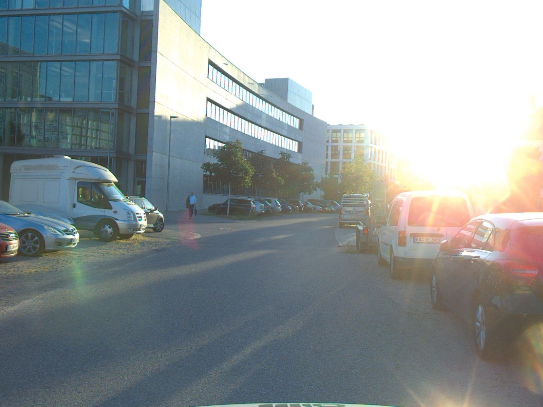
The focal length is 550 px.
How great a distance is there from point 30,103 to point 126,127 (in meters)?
7.63

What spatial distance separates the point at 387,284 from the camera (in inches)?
425

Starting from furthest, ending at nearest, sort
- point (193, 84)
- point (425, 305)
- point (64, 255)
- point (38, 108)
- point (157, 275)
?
point (193, 84) > point (38, 108) > point (64, 255) > point (157, 275) > point (425, 305)

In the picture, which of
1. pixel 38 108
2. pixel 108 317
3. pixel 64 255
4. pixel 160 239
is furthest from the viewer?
pixel 38 108

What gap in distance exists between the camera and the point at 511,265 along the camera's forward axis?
5.24 m

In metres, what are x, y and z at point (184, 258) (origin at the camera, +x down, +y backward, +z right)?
(1.45, -15.20, -2.41)

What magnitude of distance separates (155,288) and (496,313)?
6117 mm

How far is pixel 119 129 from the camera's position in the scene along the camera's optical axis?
43253mm

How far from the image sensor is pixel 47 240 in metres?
13.5

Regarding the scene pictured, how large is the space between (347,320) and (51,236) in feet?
29.3

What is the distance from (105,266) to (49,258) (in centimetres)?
173

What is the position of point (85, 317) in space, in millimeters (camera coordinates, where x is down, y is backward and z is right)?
(1446, -7320, -2483)

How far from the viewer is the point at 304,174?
60.9 meters

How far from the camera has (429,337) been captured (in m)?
6.54

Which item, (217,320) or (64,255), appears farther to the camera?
(64,255)

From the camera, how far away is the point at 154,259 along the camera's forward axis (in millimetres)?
14614

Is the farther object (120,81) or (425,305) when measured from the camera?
(120,81)

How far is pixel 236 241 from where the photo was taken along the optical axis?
21.8 metres

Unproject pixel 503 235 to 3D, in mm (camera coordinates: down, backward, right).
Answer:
(318, -5620, 2386)

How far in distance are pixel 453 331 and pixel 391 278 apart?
16.0 ft

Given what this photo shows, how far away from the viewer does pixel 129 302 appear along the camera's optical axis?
27.4ft

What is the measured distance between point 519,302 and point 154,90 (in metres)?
37.5

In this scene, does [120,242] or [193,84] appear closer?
[120,242]
